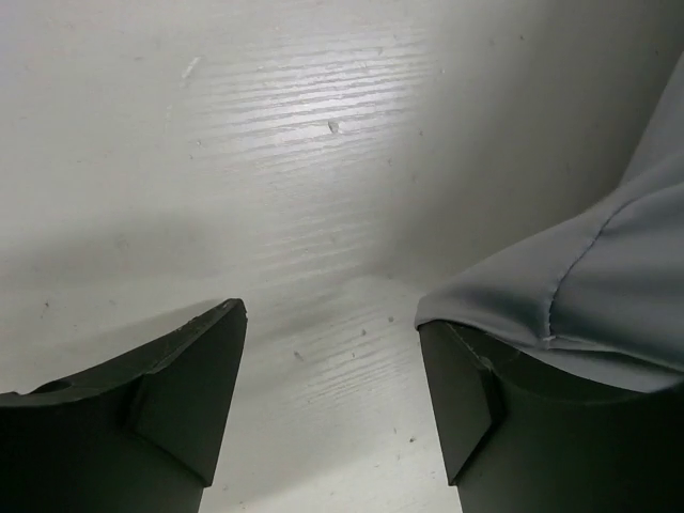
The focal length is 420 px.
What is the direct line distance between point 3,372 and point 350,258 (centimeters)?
13.0
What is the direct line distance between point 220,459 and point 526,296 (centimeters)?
14.1
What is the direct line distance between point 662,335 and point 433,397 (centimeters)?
10.8
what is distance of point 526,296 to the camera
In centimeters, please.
16.3
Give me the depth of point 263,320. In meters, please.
0.167
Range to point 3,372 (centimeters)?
14.3
